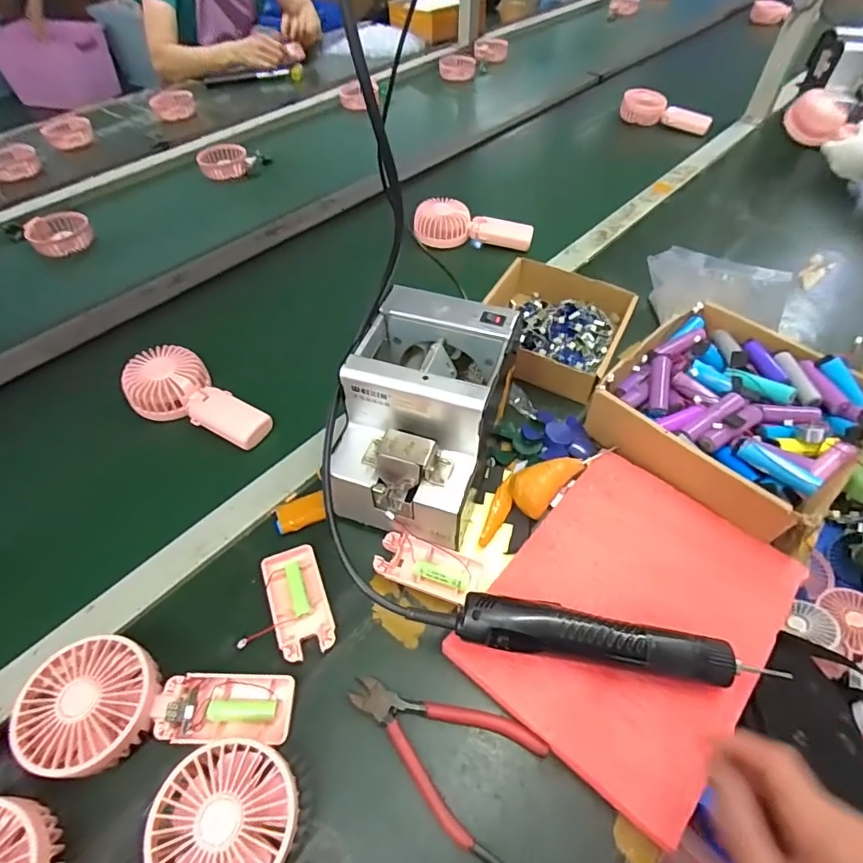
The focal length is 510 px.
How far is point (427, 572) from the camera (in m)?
0.445
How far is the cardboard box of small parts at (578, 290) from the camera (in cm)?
61.7
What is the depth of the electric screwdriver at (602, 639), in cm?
38.7
